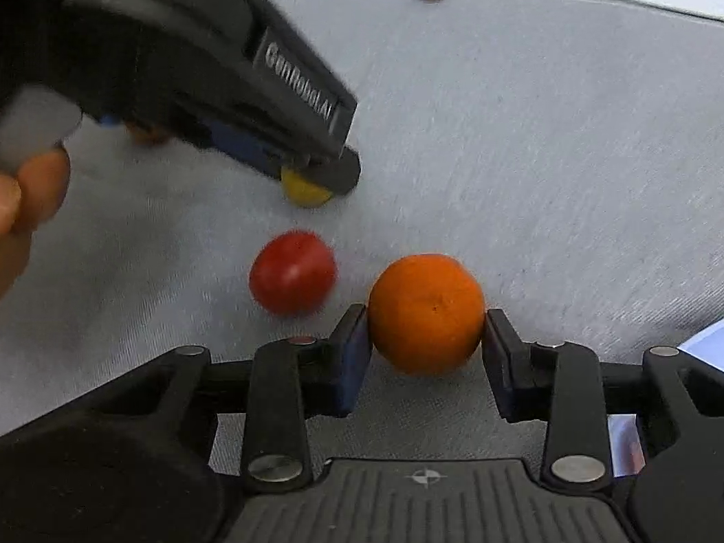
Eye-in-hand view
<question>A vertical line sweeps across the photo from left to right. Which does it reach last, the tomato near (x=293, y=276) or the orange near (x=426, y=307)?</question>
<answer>the orange</answer>
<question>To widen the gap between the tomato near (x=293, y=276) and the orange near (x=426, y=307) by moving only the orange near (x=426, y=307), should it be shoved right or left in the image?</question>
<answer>right</answer>
